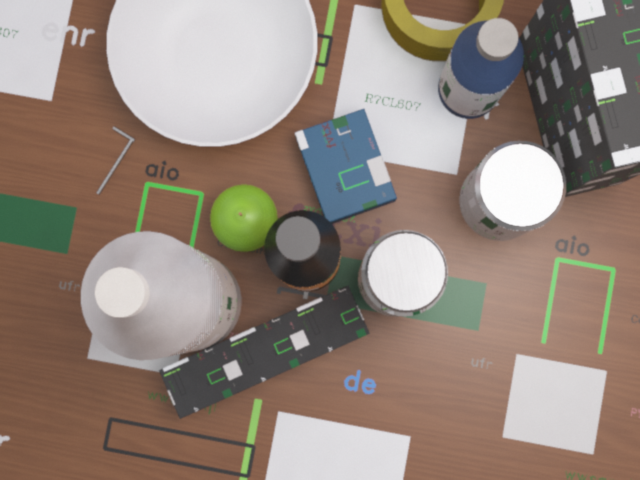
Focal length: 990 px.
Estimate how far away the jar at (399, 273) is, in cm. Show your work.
Actual span ≈ 7.0 cm
Endpoints: (359, 273), (447, 273)
Apparent span = 447 - 359 = 88 px
Depth = focal length × actual span / apparent span = 990 × 7.0 / 88 = 78.8 cm
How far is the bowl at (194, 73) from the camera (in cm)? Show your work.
Actual span ≈ 17.8 cm
Endpoints: (111, 73), (311, 73)
Apparent span = 311 - 111 = 200 px
Depth = focal length × actual span / apparent span = 990 × 17.8 / 200 = 88.1 cm
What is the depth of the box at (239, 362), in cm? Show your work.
Actual span ≈ 18.1 cm
Endpoints: (169, 394), (358, 309)
Apparent span = √((358 - 169)² + (394 - 309)²) = 207 px
Depth = focal length × actual span / apparent span = 990 × 18.1 / 207 = 86.6 cm
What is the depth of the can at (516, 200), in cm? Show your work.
Actual span ≈ 7.1 cm
Endpoints: (492, 151), (531, 230)
Apparent span = √((531 - 492)² + (230 - 151)²) = 88 px
Depth = focal length × actual span / apparent span = 990 × 7.1 / 88 = 79.9 cm
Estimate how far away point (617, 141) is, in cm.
72.2
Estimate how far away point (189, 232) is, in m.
0.912
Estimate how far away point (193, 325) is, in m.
0.665
